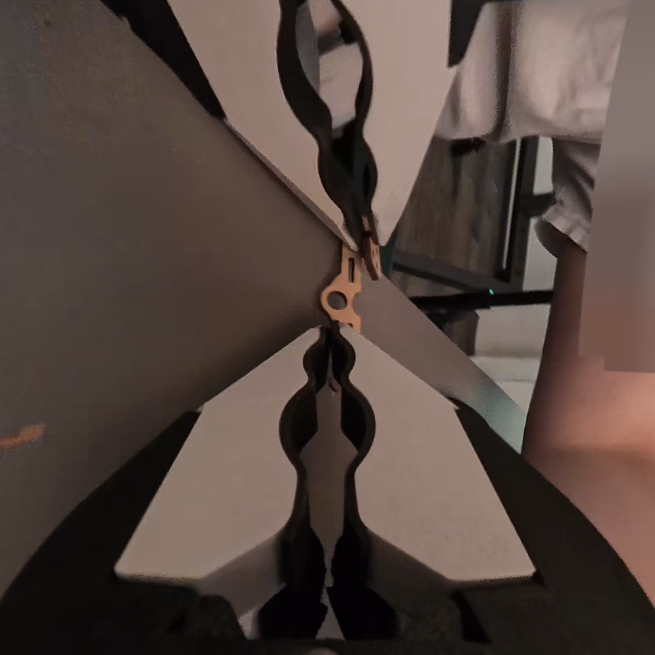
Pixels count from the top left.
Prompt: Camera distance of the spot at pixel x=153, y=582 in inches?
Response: 2.4

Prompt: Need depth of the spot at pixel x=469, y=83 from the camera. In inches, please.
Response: 11.1

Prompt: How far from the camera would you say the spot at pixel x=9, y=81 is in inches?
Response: 3.4

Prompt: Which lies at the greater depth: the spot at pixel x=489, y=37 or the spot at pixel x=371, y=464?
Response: spot at pixel x=489, y=37

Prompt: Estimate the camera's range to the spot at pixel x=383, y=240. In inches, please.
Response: 6.4

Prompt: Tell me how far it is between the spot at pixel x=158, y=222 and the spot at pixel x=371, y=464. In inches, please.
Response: 3.1

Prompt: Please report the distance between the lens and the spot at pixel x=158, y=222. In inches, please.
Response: 4.4

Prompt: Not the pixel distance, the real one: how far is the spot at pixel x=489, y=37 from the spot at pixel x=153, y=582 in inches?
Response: 11.9

